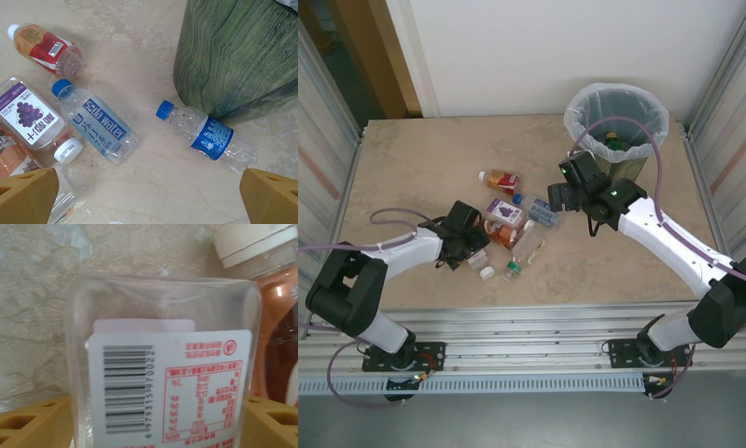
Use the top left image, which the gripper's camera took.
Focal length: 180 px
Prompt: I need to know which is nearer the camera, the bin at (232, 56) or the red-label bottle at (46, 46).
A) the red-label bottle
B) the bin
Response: B

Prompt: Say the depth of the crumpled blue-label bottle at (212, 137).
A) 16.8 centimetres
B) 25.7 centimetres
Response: B

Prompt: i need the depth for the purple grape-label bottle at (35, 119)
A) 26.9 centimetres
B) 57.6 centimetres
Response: A

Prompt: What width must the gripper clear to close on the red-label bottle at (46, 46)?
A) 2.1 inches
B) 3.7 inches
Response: A

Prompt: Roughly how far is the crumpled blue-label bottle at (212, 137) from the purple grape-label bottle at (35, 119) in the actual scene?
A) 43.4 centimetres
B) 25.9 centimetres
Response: B

